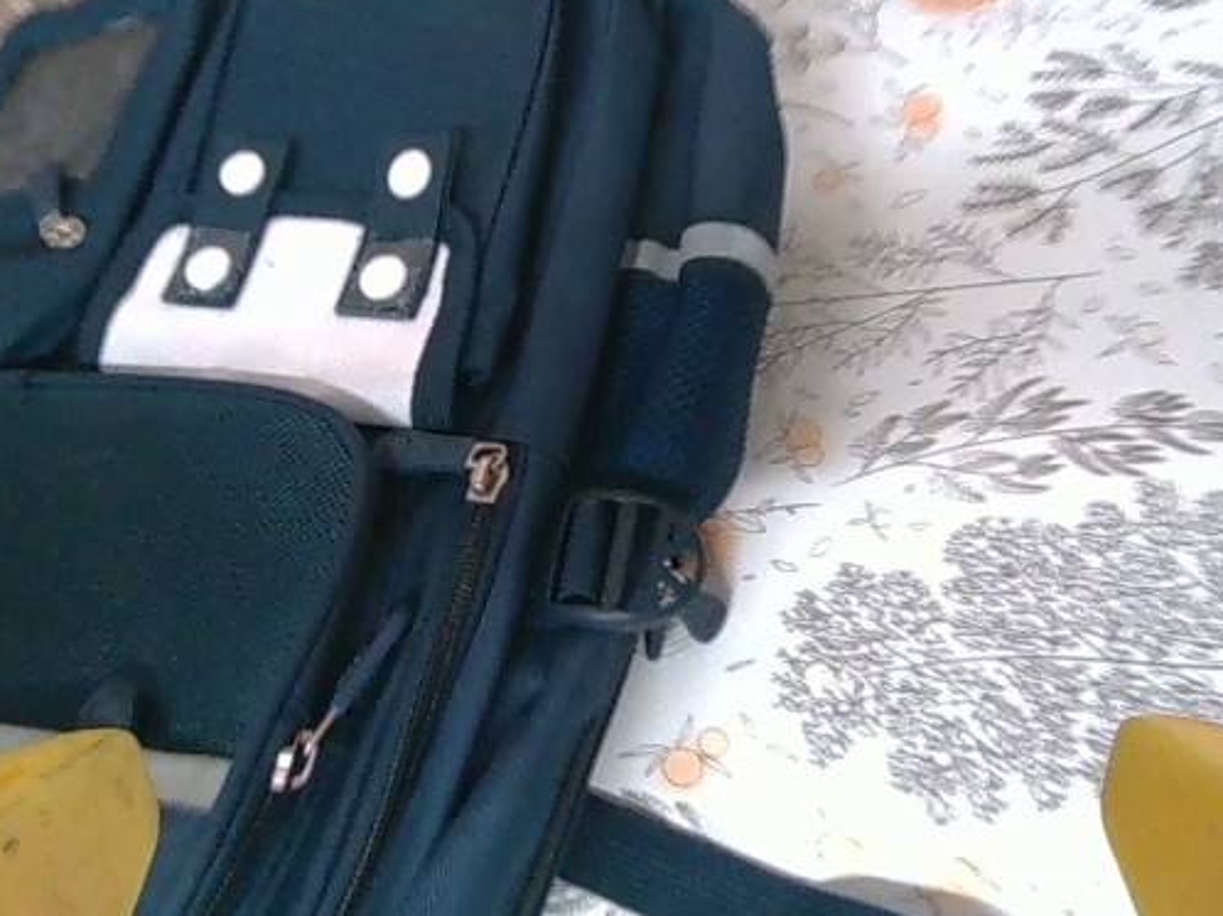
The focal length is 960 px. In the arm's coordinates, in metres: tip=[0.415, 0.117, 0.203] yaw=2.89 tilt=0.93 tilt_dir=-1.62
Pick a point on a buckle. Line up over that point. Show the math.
Buckle: pixel (622, 553)
Going straight down, the gripper lands at: (808, 841)
Gap right in the picture ≈ -0.029 m
Gap up in the picture ≈ 0.058 m
Picture right, in the arm's axes = (cos(yaw), sin(yaw)) = (cos(2.89), sin(2.89)) = (-0.969, 0.249)
Picture up, in the arm's axes = (-sin(yaw), cos(yaw)) = (-0.249, -0.969)
Move = gap right × picture right + gap up × picture up = -0.029 × (-0.969, 0.249) + 0.058 × (-0.249, -0.969) = (0.014, -0.063) m
Goal = tip + move = (0.415, 0.117) + (0.014, -0.063) = (0.429, 0.054) m
Distance to move = √(0.014² + (-0.063)²) = 0.065 m
Lined up before moving (within 0.02 m)? 0.065 ≥ 0.02, so no
